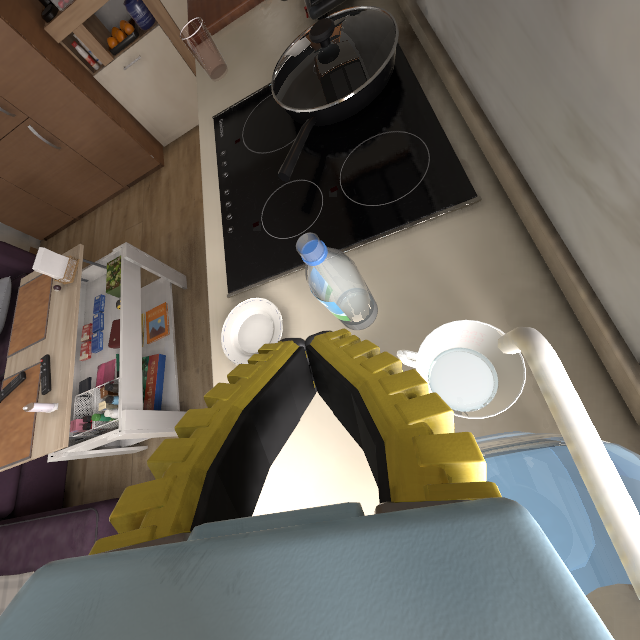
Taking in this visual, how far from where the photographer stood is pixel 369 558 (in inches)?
1.56

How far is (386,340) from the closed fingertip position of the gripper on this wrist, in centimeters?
38.7

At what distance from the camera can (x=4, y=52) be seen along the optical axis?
1.702m

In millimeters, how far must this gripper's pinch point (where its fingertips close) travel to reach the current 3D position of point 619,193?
370

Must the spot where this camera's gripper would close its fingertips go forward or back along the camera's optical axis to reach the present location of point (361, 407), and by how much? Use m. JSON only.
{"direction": "back", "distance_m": 0.053}

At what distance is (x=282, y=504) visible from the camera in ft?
1.601

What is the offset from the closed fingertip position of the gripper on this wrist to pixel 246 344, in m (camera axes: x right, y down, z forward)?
(-0.143, 0.028, 0.462)

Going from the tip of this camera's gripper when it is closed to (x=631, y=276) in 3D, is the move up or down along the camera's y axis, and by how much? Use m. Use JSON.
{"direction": "up", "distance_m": 0.066}

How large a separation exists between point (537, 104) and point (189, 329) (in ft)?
6.217

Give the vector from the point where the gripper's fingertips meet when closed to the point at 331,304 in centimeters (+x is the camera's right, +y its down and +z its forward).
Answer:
(1.9, -4.1, 26.7)

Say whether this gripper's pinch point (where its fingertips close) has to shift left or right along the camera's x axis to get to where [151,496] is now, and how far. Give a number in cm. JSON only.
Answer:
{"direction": "left", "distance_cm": 3.5}

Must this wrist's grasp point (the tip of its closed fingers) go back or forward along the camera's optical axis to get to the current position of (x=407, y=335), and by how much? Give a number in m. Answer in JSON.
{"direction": "forward", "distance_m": 0.358}

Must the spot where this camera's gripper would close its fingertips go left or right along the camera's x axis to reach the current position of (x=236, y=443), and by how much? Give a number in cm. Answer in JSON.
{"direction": "left", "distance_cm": 2.0}

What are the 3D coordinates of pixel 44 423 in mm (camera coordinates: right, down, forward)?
(-1158, 435, 1263)

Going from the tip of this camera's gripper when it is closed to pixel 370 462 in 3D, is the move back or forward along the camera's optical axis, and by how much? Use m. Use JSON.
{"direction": "back", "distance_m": 0.047}

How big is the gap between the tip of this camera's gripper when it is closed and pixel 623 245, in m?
0.378

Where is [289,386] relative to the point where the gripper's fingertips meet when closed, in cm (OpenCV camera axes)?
(-0.8, 0.5, -2.1)

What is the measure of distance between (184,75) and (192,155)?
51.6 centimetres

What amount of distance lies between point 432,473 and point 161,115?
313.8 cm

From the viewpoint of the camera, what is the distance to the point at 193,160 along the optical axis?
241.8cm
